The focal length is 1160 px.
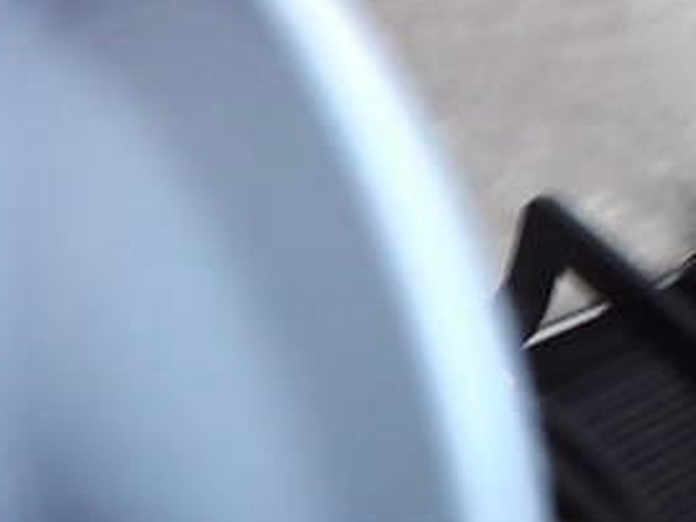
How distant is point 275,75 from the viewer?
6.02 inches

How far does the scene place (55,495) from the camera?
0.208 metres

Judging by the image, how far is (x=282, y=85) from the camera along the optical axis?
152 mm

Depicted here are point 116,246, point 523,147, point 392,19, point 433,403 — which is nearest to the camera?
point 433,403

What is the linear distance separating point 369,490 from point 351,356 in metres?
0.018

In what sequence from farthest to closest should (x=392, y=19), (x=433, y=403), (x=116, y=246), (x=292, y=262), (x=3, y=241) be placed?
(x=392, y=19)
(x=3, y=241)
(x=116, y=246)
(x=292, y=262)
(x=433, y=403)

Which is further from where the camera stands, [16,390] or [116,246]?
[16,390]

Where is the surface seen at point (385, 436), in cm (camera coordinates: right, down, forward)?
(0.5, 2.2, 14.8)

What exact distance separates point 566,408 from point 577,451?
4.5 centimetres

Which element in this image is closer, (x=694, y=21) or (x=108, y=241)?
(x=108, y=241)

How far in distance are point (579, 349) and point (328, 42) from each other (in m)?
0.255

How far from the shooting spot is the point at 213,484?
0.580 feet

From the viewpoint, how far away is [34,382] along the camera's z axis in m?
0.208

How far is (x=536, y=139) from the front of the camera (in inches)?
18.28

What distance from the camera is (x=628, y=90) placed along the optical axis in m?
0.501

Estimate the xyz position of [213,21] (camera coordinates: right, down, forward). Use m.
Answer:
(-0.017, -0.031, 0.160)

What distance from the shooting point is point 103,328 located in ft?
0.632

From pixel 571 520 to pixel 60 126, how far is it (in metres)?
0.120

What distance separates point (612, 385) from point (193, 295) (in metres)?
0.203

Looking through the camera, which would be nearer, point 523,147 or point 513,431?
point 513,431

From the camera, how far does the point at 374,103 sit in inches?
4.34

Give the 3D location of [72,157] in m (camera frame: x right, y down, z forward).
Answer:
(-0.042, -0.016, 0.192)

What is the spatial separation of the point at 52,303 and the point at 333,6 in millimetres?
102
